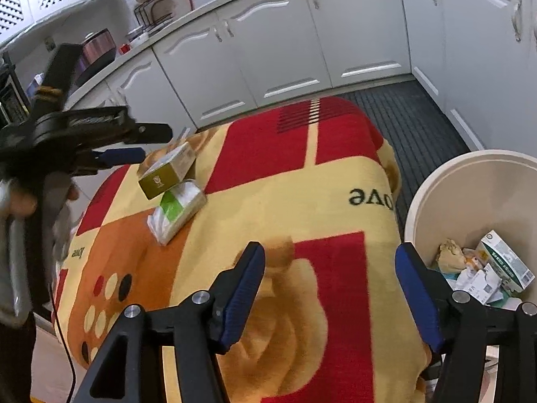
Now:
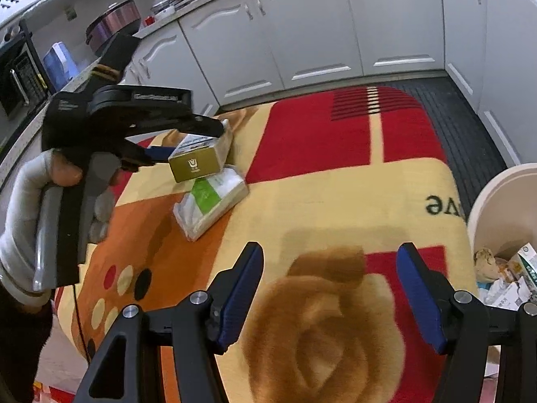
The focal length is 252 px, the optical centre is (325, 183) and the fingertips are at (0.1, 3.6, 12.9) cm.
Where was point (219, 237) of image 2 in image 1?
[183, 241]
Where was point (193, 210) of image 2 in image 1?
[162, 220]
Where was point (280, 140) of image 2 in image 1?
[234, 154]
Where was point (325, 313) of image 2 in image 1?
[261, 294]
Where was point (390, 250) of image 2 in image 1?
[315, 238]
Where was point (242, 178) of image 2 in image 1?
[200, 189]
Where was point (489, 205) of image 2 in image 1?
[434, 195]
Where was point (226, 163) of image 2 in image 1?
[186, 177]
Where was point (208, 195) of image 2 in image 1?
[174, 206]
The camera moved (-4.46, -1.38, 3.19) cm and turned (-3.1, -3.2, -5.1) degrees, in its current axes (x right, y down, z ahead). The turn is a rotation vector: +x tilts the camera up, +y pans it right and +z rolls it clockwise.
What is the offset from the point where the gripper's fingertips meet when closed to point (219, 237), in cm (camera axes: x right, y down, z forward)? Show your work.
In image 1: (183, 241)
Lens distortion: too large to triangulate
Depth: about 20.6 cm
Right of the camera: about -9.5 cm
Down from the camera: about 4.8 cm
From the fingertips = (right, down, depth) - fingertips = (-9.5, 4.8, 20.6) - (0.1, 3.6, 12.9) = (-9.6, 1.2, 7.7) cm
Between the fingers? no
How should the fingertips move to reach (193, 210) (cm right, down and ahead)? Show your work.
In image 1: (162, 220)
Lens distortion: large, but it has little effect on this depth
Without the rotation = (162, 220) rotated by (3.1, 3.2, 5.1) degrees = (180, 192)
Disparity in y = 192 - 210 = -18 px
Pixels from centre = 192 - 183 = 9 px
Depth = (focal length * move down - pixels from centre * move ahead) / disparity = (252 * (-1.38) - 9 * 3.19) / (-18) = (-347.76 - 28.71) / (-18) = -376.47 / (-18) = 20.9 cm
Right of the camera: about -12.2 cm
Down from the camera: about 2.5 cm
From the fingertips = (right, down, depth) - fingertips = (-12.2, 2.5, 20.9) - (0.1, 3.6, 12.9) = (-12.3, -1.1, 8.0) cm
Between the fingers? no
